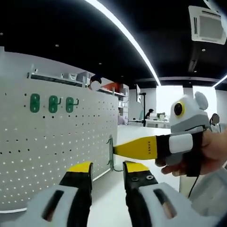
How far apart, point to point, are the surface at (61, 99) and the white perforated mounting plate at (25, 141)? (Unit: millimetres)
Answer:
147 mm
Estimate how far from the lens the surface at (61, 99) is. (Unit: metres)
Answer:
0.239 m
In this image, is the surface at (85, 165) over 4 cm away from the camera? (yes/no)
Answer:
yes
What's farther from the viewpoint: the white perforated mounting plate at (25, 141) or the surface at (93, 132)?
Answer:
the surface at (93, 132)
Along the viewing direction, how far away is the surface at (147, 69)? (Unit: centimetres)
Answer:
375.1 cm
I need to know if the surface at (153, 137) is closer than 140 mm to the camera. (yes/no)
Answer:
yes
